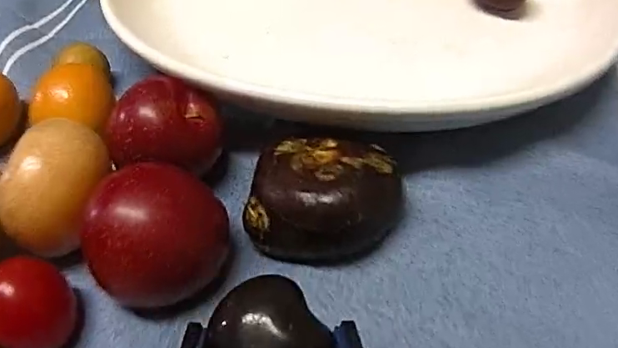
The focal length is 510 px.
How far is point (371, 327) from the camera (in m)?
0.139
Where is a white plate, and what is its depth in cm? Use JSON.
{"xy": [365, 56], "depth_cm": 20.4}
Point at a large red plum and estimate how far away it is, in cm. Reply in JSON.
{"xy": [154, 234], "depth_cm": 12.7}
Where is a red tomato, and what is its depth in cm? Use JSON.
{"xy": [27, 306], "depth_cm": 13.0}
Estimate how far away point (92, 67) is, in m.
0.185
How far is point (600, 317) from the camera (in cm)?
12.8
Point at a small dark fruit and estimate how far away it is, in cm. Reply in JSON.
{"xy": [271, 344], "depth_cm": 10.9}
